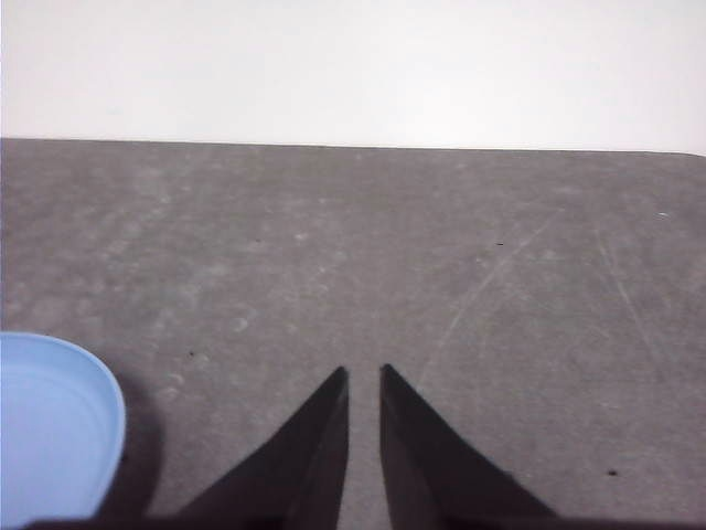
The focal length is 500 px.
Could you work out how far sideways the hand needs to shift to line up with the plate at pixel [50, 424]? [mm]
168 mm to the left
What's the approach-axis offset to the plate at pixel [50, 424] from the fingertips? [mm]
115 mm
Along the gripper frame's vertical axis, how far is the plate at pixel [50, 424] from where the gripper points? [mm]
105 mm down
